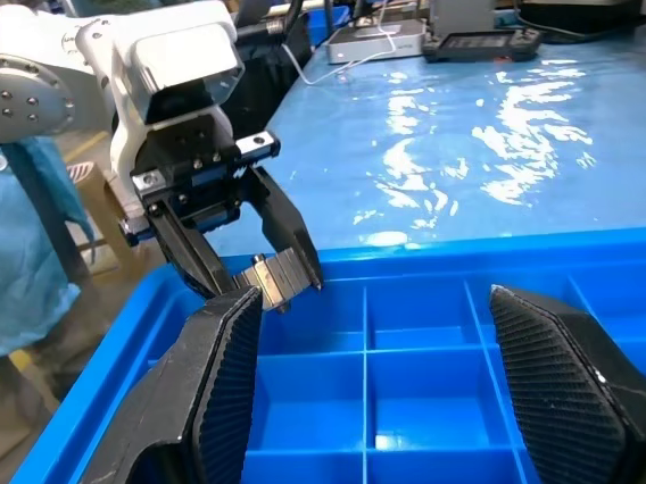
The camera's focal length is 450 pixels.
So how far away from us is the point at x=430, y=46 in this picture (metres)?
Around 0.804 metres
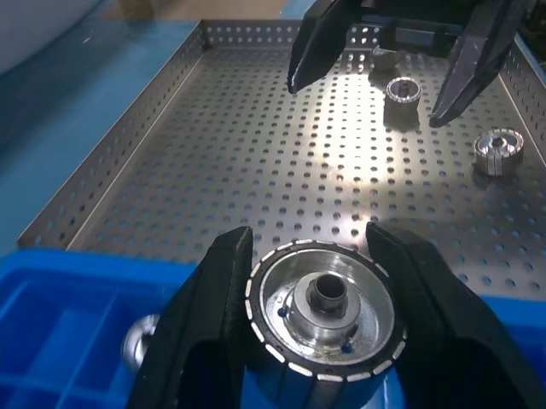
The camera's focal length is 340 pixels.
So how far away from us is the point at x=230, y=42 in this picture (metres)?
Around 0.492 metres
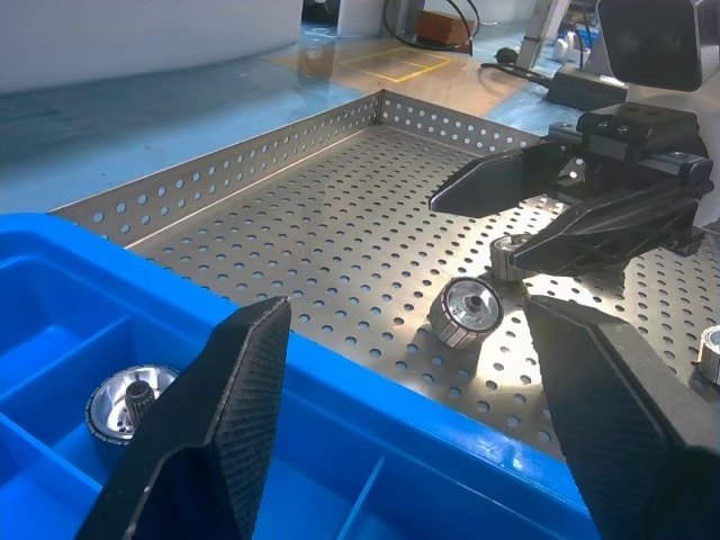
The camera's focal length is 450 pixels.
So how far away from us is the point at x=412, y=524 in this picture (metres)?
Around 0.145 metres
